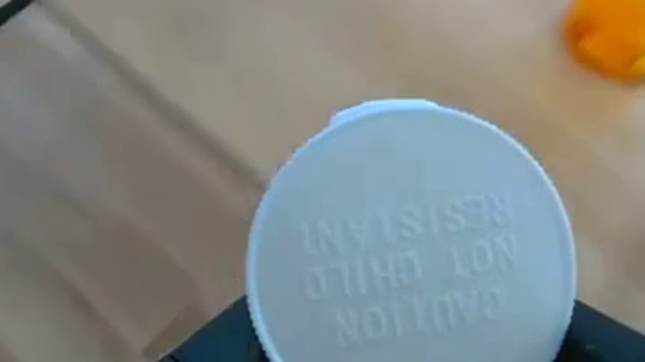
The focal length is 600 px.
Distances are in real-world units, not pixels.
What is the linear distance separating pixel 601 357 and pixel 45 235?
0.33 meters

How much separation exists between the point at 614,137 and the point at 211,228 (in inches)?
8.59

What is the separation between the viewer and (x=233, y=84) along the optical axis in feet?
0.67

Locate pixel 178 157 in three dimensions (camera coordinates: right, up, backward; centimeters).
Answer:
(-8.5, 1.3, -35.8)

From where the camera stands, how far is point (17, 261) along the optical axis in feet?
1.08

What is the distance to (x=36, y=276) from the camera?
327mm

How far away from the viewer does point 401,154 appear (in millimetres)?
80

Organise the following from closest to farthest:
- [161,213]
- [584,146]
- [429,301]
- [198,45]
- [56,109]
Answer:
1. [429,301]
2. [584,146]
3. [198,45]
4. [161,213]
5. [56,109]

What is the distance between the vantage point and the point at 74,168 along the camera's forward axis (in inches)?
14.01

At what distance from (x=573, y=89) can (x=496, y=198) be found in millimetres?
140

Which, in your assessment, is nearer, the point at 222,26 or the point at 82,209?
the point at 222,26

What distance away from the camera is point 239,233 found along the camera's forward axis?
0.34 meters

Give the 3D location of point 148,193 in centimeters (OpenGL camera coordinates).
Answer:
(-10.0, -0.7, -34.8)

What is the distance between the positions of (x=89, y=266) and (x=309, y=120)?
193 mm

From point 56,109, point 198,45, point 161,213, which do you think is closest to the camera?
point 198,45

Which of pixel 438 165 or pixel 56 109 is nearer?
pixel 438 165

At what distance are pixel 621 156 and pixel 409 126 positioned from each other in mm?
136

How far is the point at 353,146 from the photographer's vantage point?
3.18 inches

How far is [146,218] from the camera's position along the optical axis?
1.119 ft

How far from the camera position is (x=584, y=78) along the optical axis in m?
0.20

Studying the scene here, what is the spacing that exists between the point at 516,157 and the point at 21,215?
0.33m

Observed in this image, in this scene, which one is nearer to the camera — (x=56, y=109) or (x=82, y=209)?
(x=82, y=209)

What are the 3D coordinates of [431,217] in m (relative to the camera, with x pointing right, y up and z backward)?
(0.015, -0.005, -0.079)
